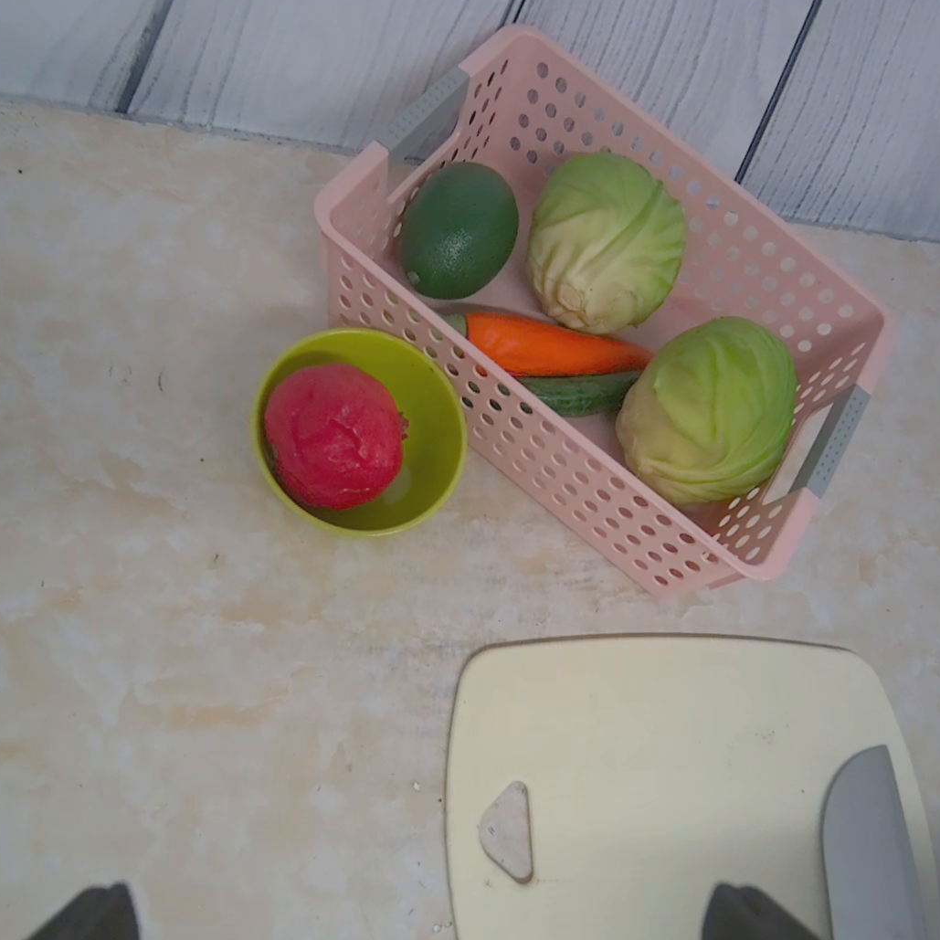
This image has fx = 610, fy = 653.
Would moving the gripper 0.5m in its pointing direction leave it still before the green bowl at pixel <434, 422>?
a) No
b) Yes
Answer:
a
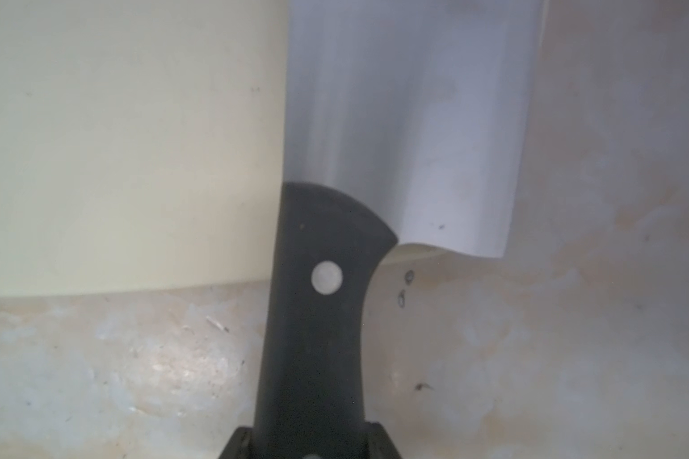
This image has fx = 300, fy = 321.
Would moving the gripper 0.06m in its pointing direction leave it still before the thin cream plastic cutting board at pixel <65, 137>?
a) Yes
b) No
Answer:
b
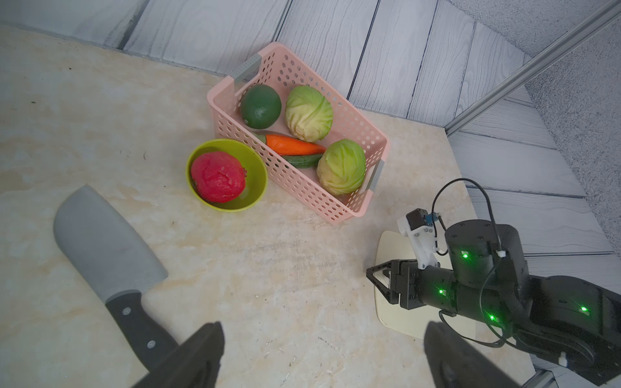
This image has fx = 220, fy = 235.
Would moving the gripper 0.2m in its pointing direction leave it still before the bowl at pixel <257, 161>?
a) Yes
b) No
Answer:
a
